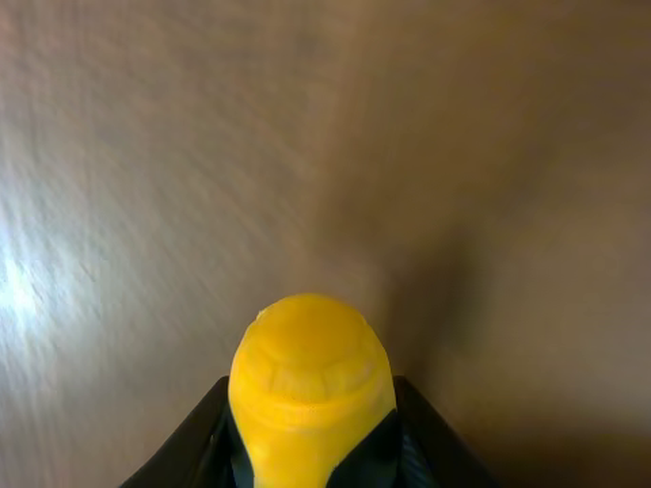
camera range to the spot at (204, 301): 12.6 centimetres
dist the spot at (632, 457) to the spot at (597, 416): 4.6 centimetres
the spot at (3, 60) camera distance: 8.9 centimetres
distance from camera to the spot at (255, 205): 11.3 centimetres
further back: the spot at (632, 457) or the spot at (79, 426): The spot at (632, 457)
